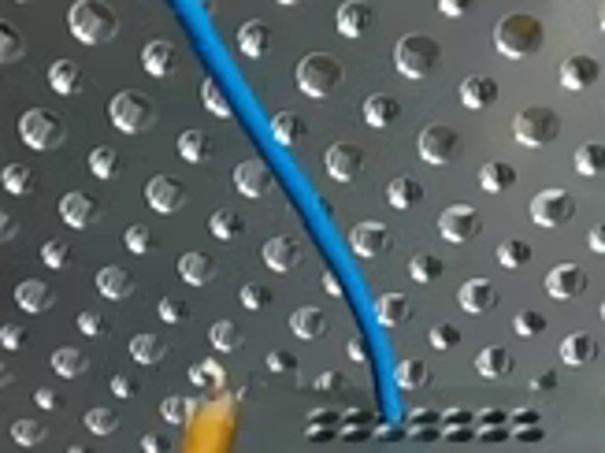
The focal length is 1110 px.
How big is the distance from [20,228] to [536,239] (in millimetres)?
114

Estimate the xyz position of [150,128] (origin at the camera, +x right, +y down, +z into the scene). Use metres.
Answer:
(-0.031, -0.020, 0.236)

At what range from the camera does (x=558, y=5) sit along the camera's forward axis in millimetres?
210

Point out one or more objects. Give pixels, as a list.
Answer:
- blue cable (246, 102)

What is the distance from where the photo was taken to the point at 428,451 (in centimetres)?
11.3

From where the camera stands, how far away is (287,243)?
250mm

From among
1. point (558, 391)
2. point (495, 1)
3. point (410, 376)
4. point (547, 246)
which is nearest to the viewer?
point (558, 391)

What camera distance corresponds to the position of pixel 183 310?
0.264 meters

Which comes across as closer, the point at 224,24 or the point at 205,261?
the point at 224,24

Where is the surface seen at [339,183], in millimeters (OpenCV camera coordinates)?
(8, -9, 238)

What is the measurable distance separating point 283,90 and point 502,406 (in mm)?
120

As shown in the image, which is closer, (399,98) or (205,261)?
(399,98)

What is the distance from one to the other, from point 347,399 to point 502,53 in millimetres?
112

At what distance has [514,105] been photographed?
223 millimetres

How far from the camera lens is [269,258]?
252 millimetres

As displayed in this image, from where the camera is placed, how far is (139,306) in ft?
0.862

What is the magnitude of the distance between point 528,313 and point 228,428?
0.142m

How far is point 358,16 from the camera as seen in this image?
0.220 meters
